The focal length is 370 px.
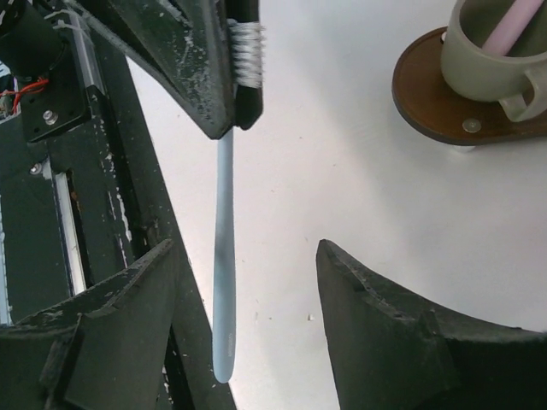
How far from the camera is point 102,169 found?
33.0cm

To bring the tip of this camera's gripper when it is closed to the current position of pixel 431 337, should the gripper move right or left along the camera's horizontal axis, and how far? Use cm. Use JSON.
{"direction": "right", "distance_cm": 3.5}

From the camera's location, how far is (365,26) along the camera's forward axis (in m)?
0.337

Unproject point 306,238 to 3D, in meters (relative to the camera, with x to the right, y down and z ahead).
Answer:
(0.024, 0.025, 0.278)

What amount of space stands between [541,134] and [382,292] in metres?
0.230

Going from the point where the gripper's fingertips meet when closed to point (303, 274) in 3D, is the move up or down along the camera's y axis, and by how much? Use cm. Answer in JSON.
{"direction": "down", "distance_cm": 3.4}

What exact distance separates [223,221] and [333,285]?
0.051 metres

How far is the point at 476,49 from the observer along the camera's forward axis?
0.716ft

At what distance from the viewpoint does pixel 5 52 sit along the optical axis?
13.23 inches

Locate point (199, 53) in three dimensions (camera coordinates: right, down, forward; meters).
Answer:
(-0.024, -0.049, 0.118)

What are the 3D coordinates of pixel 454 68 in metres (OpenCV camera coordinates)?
(0.116, -0.088, 0.243)

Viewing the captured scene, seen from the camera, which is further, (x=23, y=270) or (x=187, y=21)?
(x=23, y=270)

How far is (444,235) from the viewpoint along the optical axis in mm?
262

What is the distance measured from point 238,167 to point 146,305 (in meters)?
0.219

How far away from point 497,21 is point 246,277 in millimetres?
242

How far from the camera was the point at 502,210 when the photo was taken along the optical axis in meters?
0.261

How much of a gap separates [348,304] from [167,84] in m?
0.093

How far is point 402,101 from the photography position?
0.900 feet

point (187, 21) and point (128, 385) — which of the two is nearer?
point (128, 385)

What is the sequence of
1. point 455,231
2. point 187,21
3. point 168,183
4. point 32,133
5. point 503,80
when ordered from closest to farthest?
point 187,21 < point 503,80 < point 455,231 < point 168,183 < point 32,133

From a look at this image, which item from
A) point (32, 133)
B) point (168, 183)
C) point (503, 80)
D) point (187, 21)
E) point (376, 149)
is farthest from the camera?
point (32, 133)

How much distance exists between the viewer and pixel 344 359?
10.8 cm

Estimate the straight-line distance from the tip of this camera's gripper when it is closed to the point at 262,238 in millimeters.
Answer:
135

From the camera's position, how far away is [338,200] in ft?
0.931

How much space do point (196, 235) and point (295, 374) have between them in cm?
12.7

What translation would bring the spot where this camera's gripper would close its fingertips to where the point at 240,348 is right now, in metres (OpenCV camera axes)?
(-0.013, 0.085, 0.109)
